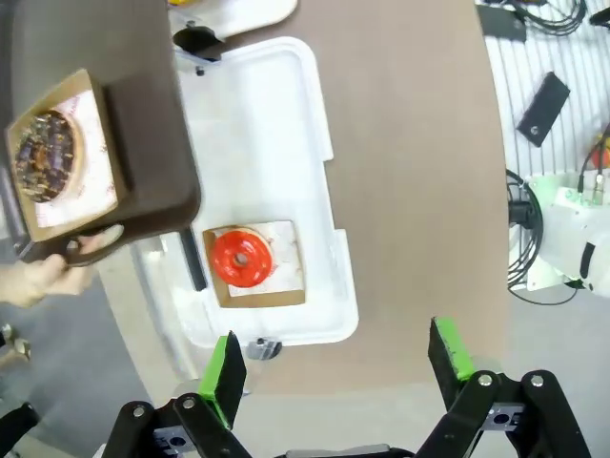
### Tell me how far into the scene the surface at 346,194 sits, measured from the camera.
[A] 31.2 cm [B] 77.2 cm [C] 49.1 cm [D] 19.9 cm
C

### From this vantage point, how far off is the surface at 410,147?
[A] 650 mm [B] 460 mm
B

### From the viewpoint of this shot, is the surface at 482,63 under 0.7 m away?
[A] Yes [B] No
A

